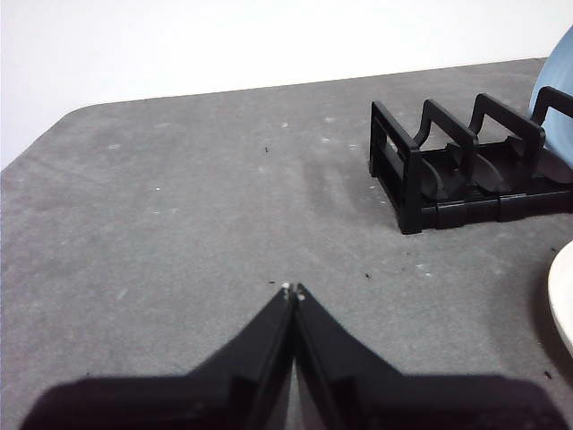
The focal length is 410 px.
### whats closer to the camera the spot at [363, 140] or the spot at [184, 260]
Options: the spot at [184, 260] | the spot at [363, 140]
the spot at [184, 260]

### If you measured from the camera, how much farther would the spot at [87, 65] be than the spot at [268, 144]?
Options: 17.5 cm | 12.5 cm
17.5 cm

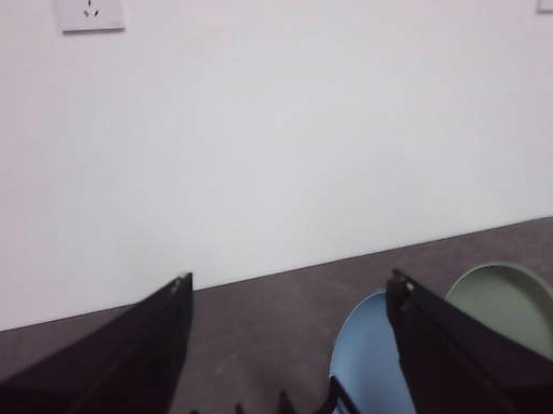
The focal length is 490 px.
### whats closer to the camera the spot at [383, 369] or the spot at [497, 45]
Options: the spot at [383, 369] | the spot at [497, 45]
the spot at [383, 369]

### If you measured from the camera, how much farther would the spot at [275, 139] be than the spot at [179, 356]?
Options: 43.1 cm | 73.3 cm | 25.3 cm
73.3 cm

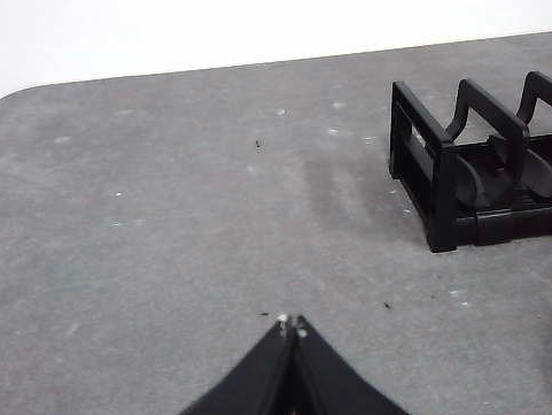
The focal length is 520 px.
### whats closer to the camera the spot at [396, 53] or the spot at [17, 268]
Options: the spot at [396, 53] | the spot at [17, 268]
the spot at [17, 268]

### If you measured from the camera, how much farther would the spot at [487, 45] be than the spot at [265, 177]?
Options: 53.5 cm | 26.6 cm | 13.3 cm
26.6 cm

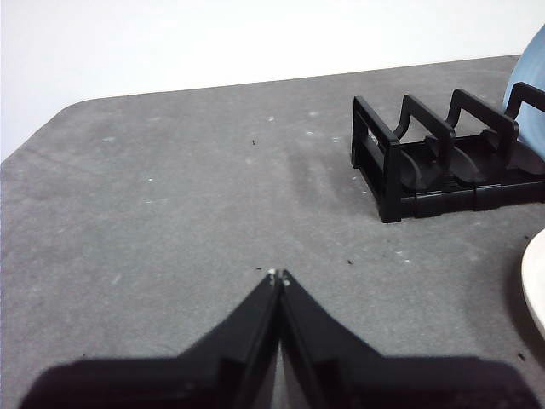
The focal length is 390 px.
### whats closer to the camera the spot at [368, 121] or the spot at [380, 313]
Options: the spot at [380, 313] | the spot at [368, 121]
the spot at [380, 313]

### If you measured from the camera, how much farther would the spot at [380, 78] be than the spot at [406, 225]?
Options: 35.4 cm | 50.8 cm | 24.7 cm
35.4 cm

